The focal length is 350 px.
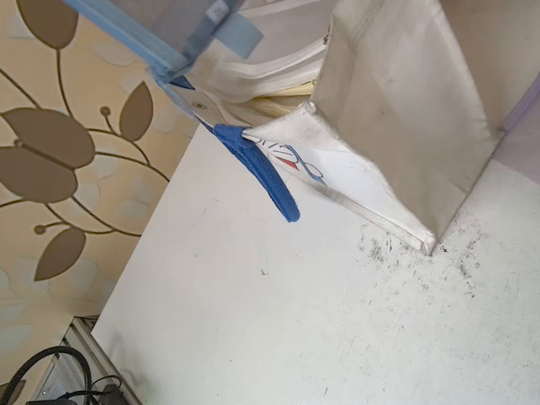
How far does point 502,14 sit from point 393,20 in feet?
0.91

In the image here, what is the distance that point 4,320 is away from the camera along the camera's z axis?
0.73 metres

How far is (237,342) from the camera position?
0.48m

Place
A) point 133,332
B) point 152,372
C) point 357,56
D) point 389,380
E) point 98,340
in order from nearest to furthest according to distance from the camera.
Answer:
1. point 357,56
2. point 389,380
3. point 152,372
4. point 133,332
5. point 98,340

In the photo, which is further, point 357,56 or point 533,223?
point 533,223

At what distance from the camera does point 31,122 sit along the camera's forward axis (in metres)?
0.70

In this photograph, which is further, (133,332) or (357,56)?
(133,332)

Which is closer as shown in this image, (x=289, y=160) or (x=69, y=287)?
(x=289, y=160)

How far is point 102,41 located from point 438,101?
0.66 metres

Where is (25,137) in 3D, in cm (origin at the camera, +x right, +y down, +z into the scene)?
(-41.6, -10.0, 69.4)

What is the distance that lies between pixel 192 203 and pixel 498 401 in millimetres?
559

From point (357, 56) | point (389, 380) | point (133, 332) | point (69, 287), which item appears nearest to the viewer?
point (357, 56)

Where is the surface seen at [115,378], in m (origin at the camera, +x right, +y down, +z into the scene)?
(-0.268, 0.292, 0.639)

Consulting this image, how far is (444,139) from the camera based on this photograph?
328mm

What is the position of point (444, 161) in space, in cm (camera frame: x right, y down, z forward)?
(18.2, -4.0, 34.2)

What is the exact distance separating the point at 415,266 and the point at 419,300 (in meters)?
0.04

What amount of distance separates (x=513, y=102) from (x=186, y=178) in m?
0.56

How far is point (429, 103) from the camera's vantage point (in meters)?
0.30

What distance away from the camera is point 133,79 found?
30.97 inches

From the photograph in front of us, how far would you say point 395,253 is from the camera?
1.270ft

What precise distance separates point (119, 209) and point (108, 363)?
0.990 feet

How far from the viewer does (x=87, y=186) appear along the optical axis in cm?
77.2

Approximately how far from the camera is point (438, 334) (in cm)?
32.4
